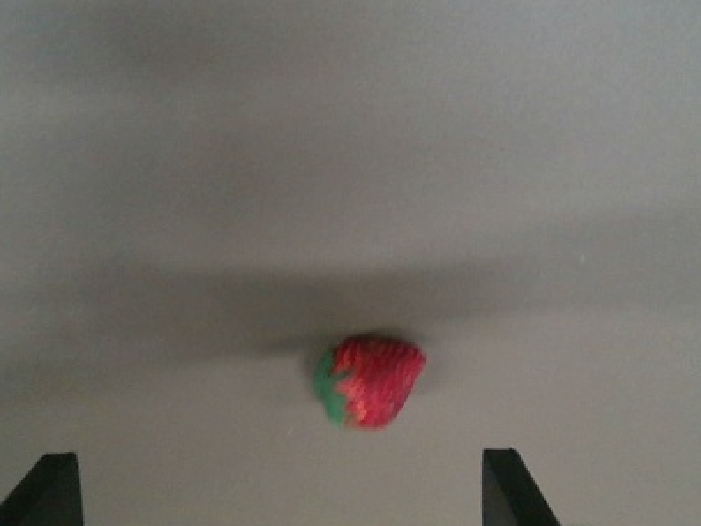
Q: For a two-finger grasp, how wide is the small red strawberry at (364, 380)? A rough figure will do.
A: About 32 millimetres
